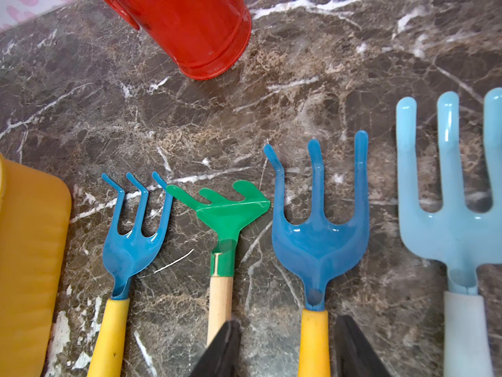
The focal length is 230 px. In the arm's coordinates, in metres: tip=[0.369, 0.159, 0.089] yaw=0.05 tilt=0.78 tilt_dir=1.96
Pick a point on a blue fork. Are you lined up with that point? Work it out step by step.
Blue fork: at (458, 236)
Spot straight below the gripper: (316, 312)
Error right in the picture ≈ 0.087 m
Error up in the picture ≈ 0.045 m
Picture right, in the arm's axes = (cos(yaw), sin(yaw)) = (cos(0.05), sin(0.05)) = (0.999, 0.050)
Picture up, in the arm's axes = (-sin(yaw), cos(yaw)) = (-0.050, 0.999)
Move = error right × picture right + error up × picture up = 0.087 × (0.999, 0.050) + 0.045 × (-0.050, 0.999) = (0.085, 0.049) m
Target = tip + move = (0.369, 0.159) + (0.085, 0.049) = (0.454, 0.208) m
Length of the move = √(0.085² + 0.049²) = 0.098 m
Lined up (within 0.02 m)? 0.098 ≥ 0.02, so no
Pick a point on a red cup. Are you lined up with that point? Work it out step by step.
Red cup: at (200, 30)
Spot straight below the gripper: (316, 312)
Error right in the picture ≈ -0.088 m
Error up in the picture ≈ 0.209 m
Picture right, in the arm's axes = (cos(yaw), sin(yaw)) = (cos(0.05), sin(0.05)) = (0.999, 0.050)
Picture up, in the arm's axes = (-sin(yaw), cos(yaw)) = (-0.050, 0.999)
Move = error right × picture right + error up × picture up = -0.088 × (0.999, 0.050) + 0.209 × (-0.050, 0.999) = (-0.098, 0.204) m
Target = tip + move = (0.369, 0.159) + (-0.098, 0.204) = (0.271, 0.363) m
Length of the move = √((-0.098)² + 0.204²) = 0.226 m
Lined up (within 0.02 m)? 0.226 ≥ 0.02, so no
